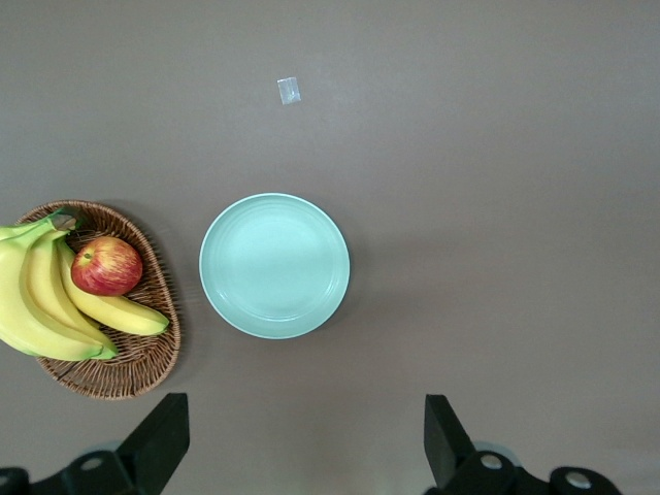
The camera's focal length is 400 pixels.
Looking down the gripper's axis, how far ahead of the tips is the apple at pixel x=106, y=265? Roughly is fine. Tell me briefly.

306 millimetres forward.

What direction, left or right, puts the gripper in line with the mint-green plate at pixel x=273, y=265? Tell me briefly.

Left, as far as I can tell.

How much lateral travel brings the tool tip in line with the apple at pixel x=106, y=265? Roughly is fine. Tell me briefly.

Should be 257 millimetres to the left.

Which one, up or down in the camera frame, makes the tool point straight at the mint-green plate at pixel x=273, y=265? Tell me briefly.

Up, as the camera sees it.

